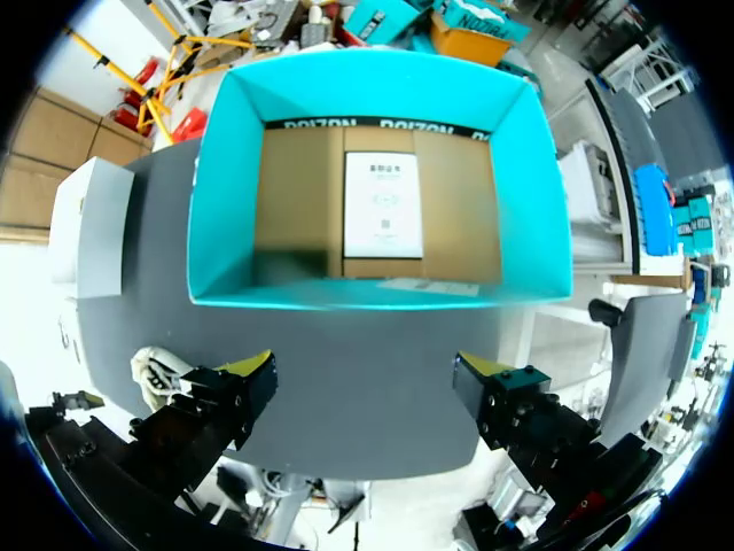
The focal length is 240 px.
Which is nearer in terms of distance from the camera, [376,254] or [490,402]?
[490,402]

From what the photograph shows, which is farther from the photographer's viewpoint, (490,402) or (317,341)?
(317,341)

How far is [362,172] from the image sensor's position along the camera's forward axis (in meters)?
0.345

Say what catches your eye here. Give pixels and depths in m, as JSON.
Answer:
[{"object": "white sheet", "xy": [382, 204], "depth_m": 0.346}]

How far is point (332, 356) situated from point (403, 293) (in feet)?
0.575

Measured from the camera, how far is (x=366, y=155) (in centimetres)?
34.4

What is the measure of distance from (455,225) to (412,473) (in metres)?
0.473

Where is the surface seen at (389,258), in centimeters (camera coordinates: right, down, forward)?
(3.1, -1.9, 34.7)

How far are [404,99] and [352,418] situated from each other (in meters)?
0.494

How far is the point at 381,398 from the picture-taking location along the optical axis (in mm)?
350

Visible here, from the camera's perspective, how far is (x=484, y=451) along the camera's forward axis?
36.4 cm

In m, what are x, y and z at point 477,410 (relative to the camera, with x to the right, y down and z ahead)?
(0.042, 0.053, 0.075)

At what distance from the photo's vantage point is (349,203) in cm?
34.5

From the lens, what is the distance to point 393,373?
0.350 metres

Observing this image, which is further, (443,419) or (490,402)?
(443,419)

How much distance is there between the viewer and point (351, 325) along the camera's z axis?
1.143 feet

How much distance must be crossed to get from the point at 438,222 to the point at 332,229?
0.157m

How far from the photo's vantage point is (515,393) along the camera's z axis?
62 millimetres
